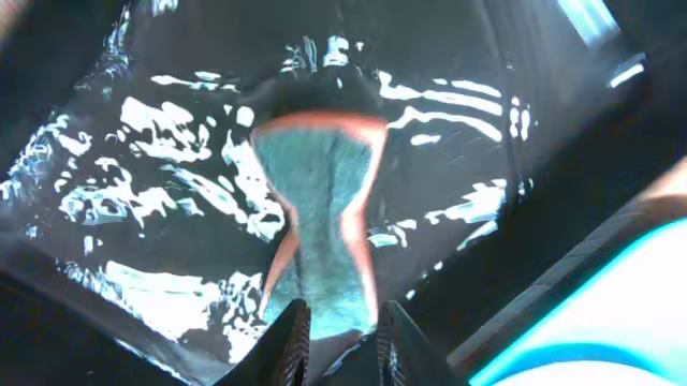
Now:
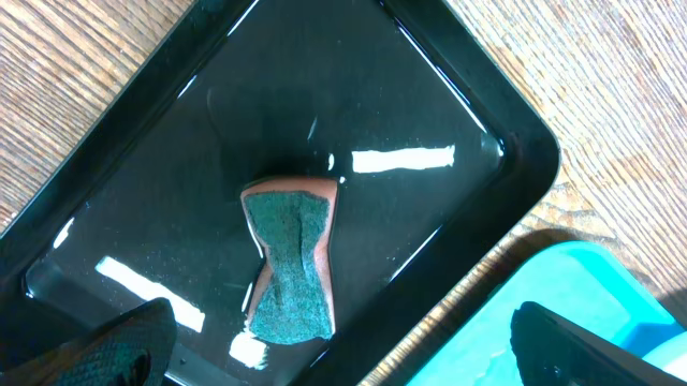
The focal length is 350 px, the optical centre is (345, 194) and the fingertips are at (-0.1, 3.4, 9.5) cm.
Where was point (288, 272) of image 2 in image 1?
[314, 245]
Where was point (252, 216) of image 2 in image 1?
[266, 163]
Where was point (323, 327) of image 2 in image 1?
[360, 316]
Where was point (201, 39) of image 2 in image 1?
out of view
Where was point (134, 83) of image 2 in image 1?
out of view
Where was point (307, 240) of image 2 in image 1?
[339, 199]
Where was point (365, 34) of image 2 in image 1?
out of view
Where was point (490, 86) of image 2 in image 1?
out of view
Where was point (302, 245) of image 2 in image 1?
[331, 205]
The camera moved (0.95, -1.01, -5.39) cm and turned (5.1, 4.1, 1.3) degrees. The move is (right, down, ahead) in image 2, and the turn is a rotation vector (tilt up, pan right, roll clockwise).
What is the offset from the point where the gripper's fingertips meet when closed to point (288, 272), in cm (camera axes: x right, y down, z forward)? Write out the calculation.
In image 1: (314, 245)
Lens distortion: small
Corrected for the turn = (314, 245) rotated by (-5.1, -4.1, -1.3) degrees = (289, 279)
Parallax in y = 279 − 272 = 7 px, too small to triangulate
Depth by eye ≈ 18.1 cm
Right of the camera = (x − centre x) × depth ÷ focal length = (288 − 345) × 18.1 ÷ 350 = -2.9 cm
Down from the camera = (y − centre y) × depth ÷ focal length = (272 − 194) × 18.1 ÷ 350 = 4.0 cm
Offset = (right, down, depth) − fingertips = (-2.9, 4.0, 18.1) − (-0.1, 3.4, 9.5) = (-2.8, 0.6, 8.6) cm
If I closed now, would that point be between the fingertips? no
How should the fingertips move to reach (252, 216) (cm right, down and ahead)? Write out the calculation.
In image 1: (266, 163)
Lens distortion: small
Corrected for the turn = (266, 163) rotated by (-5.1, -4.1, -1.3) degrees = (239, 196)
Parallax in y = 196 − 216 = -20 px
Pixels from centre = 196 − 194 = 2 px
Depth = (focal length × move down − pixels from centre × move ahead) ÷ parallax = (350 × (-1.01) − 2 × (-5.39)) ÷ (-20) = (-353.5 − (-10.78)) ÷ (-20) = -342.72 ÷ (-20) = 17.1 cm
Right of the camera = (x − centre x) × depth ÷ focal length = (252 − 345) × 17.1 ÷ 350 = -4.5 cm
Down from the camera = (y − centre y) × depth ÷ focal length = (216 − 194) × 17.1 ÷ 350 = 1.1 cm
Offset = (right, down, depth) − fingertips = (-4.5, 1.1, 17.1) − (-0.1, 3.4, 9.5) = (-4.4, -2.3, 7.6) cm
If I closed now, would that point be between the fingertips? no
